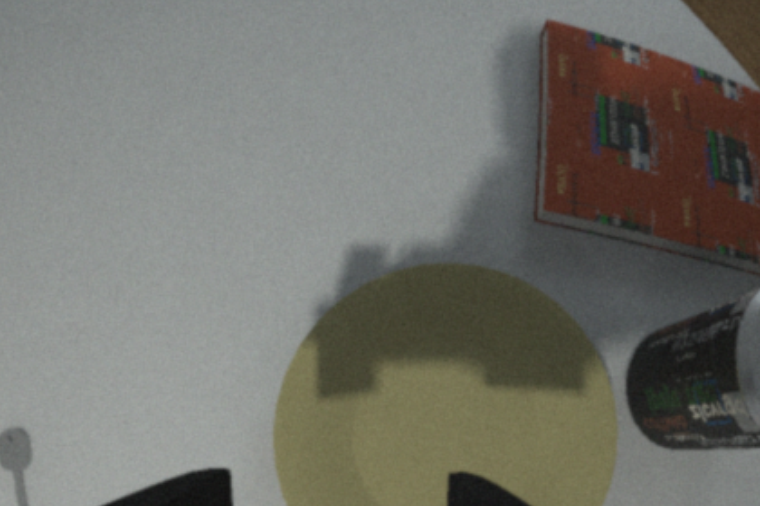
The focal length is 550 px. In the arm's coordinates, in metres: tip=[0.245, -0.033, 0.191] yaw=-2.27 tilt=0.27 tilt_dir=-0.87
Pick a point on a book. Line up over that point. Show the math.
Book: pixel (670, 158)
Spot straight below the gripper: (342, 471)
Error right in the image ≈ 0.208 m
Error up in the image ≈ 0.185 m
Image right, in the arm's axes = (cos(yaw), sin(yaw)) = (cos(-2.27), sin(-2.27)) = (-0.644, -0.765)
Image up, in the arm's axes = (-sin(yaw), cos(yaw)) = (0.765, -0.644)
Move = error right × image right + error up × image up = 0.208 × (-0.644, -0.765) + 0.185 × (0.765, -0.644) = (0.008, -0.278) m
New position = tip + move = (0.245, -0.033) + (0.008, -0.278) = (0.253, -0.311) m
Distance to move = √(0.008² + (-0.278)²) = 0.278 m
Lined up before the move (within 0.02 m)? 0.278 ≥ 0.02, so no
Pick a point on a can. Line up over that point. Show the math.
Can: pixel (741, 374)
Spot straight below the gripper: (342, 471)
Error right in the image ≈ 0.161 m
Error up in the image ≈ 0.036 m
Image right, in the arm's axes = (cos(yaw), sin(yaw)) = (cos(-2.27), sin(-2.27)) = (-0.644, -0.765)
Image up, in the arm's axes = (-sin(yaw), cos(yaw)) = (0.765, -0.644)
Move = error right × image right + error up × image up = 0.161 × (-0.644, -0.765) + 0.036 × (0.765, -0.644) = (-0.076, -0.146) m
New position = tip + move = (0.245, -0.033) + (-0.076, -0.146) = (0.169, -0.179) m
Distance to move = √((-0.076)² + (-0.146)²) = 0.165 m
Lined up before the move (within 0.02 m)? 0.165 ≥ 0.02, so no
